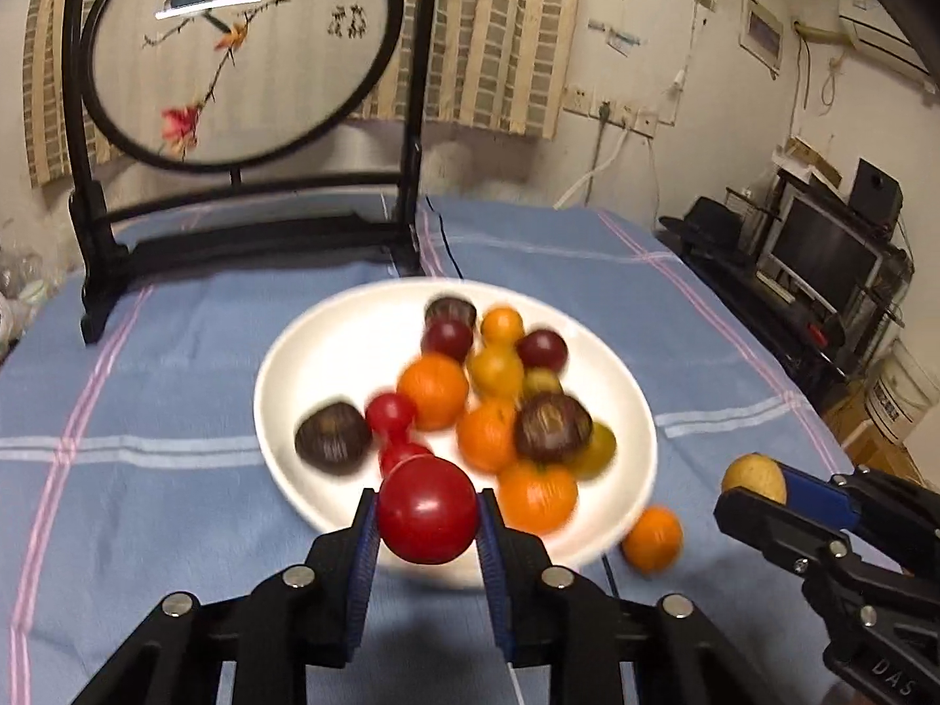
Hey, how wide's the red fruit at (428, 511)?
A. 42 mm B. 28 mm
B
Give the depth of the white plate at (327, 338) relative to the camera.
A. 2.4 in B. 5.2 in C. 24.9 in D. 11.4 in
D
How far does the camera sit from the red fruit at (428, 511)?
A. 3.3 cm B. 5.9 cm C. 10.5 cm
C
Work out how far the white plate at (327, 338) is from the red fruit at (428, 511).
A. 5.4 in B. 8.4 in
B
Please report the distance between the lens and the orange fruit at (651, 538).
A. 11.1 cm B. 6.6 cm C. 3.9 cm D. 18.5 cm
D
